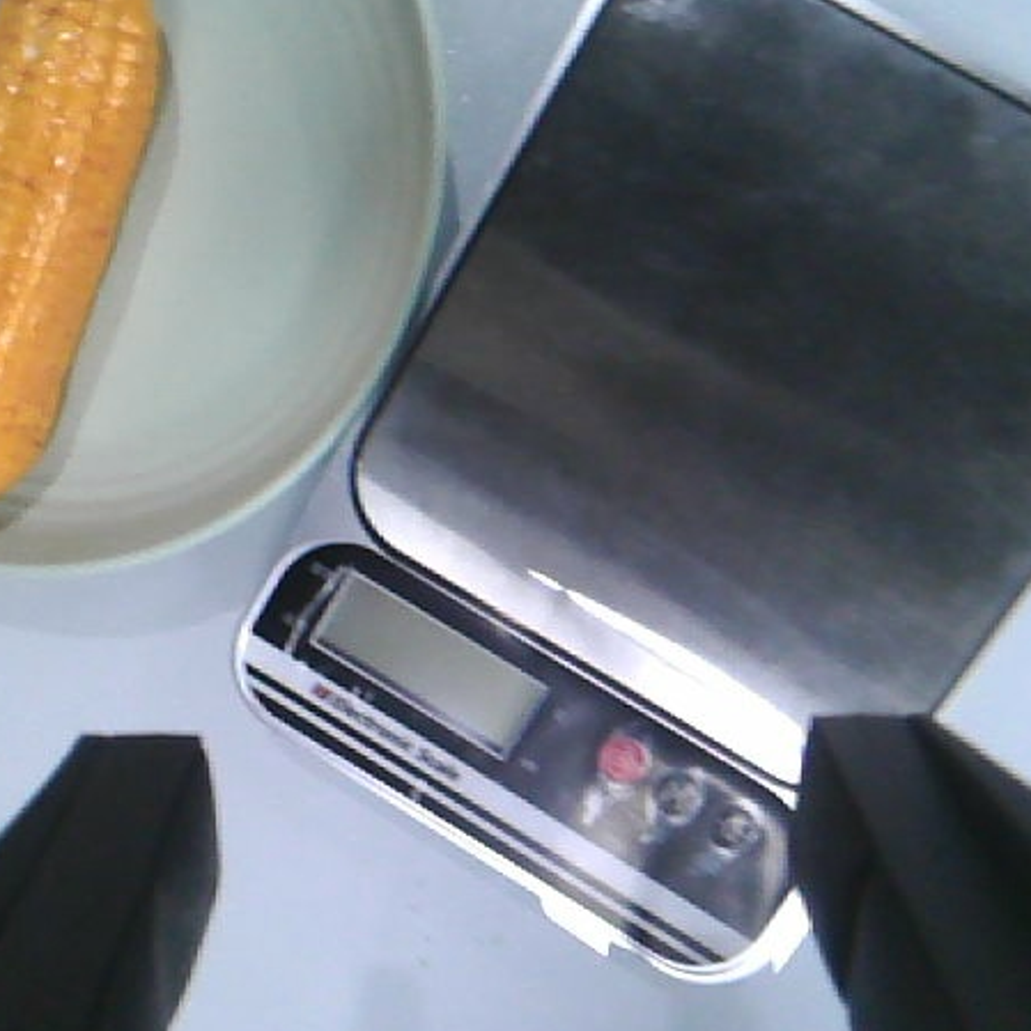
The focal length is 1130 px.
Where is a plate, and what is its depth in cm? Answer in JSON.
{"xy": [258, 297], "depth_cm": 27.7}
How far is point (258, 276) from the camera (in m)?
0.28
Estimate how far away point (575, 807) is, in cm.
26.5
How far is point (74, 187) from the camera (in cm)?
25.0
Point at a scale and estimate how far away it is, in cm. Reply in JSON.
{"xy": [802, 327], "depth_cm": 23.3}
